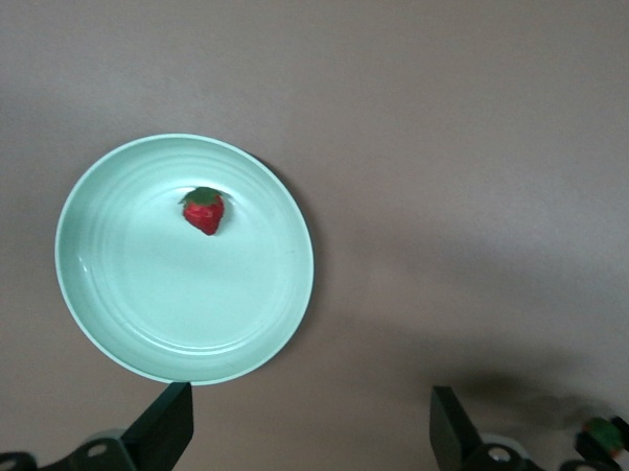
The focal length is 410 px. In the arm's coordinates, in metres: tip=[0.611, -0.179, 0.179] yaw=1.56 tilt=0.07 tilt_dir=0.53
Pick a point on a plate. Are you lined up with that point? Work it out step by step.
Plate: pixel (180, 303)
Going straight down, the gripper lands at: (317, 297)
Gap right in the image ≈ -0.114 m
Gap up in the image ≈ 0.000 m
Image right, in the arm's axes = (cos(yaw), sin(yaw)) = (cos(1.56), sin(1.56)) = (0.011, 1.000)
Image up, in the arm's axes = (-sin(yaw), cos(yaw)) = (-1.000, 0.011)
Move = gap right * image right + gap up * image up = -0.114 * (0.011, 1.000) + 0.000 * (-1.000, 0.011) = (-0.001, -0.114) m
Target = tip + move = (0.611, -0.179) + (-0.001, -0.114) = (0.610, -0.293) m
Length of the move = sqrt((-0.001)^2 + (-0.114)^2) = 0.114 m
Lined up (within 0.02 m)? 0.114 >= 0.02, so no
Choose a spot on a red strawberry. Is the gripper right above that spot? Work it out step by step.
Red strawberry: pixel (203, 204)
Going straight down, the gripper lands at: (317, 297)
Gap right in the image ≈ -0.081 m
Gap up in the image ≈ 0.081 m
Image right, in the arm's axes = (cos(yaw), sin(yaw)) = (cos(1.56), sin(1.56)) = (0.011, 1.000)
Image up, in the arm's axes = (-sin(yaw), cos(yaw)) = (-1.000, 0.011)
Move = gap right * image right + gap up * image up = -0.081 * (0.011, 1.000) + 0.081 * (-1.000, 0.011) = (-0.082, -0.080) m
Target = tip + move = (0.611, -0.179) + (-0.082, -0.080) = (0.529, -0.259) m
Length of the move = sqrt((-0.082)^2 + (-0.080)^2) = 0.115 m
Lined up (within 0.02 m)? 0.115 >= 0.02, so no
